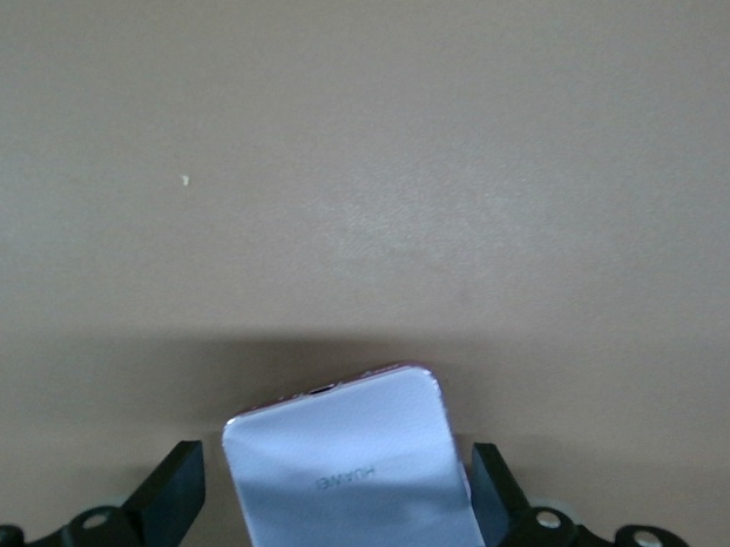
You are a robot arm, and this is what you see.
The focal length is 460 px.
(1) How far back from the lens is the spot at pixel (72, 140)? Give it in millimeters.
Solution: The depth is 167mm.
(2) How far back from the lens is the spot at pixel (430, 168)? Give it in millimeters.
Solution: The depth is 167mm.
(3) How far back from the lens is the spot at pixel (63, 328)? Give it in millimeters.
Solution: The depth is 164mm.
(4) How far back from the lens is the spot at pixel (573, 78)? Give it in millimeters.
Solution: The depth is 168mm.
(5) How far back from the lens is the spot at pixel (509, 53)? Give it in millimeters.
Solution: The depth is 168mm.
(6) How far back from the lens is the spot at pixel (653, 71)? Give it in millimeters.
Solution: The depth is 168mm.
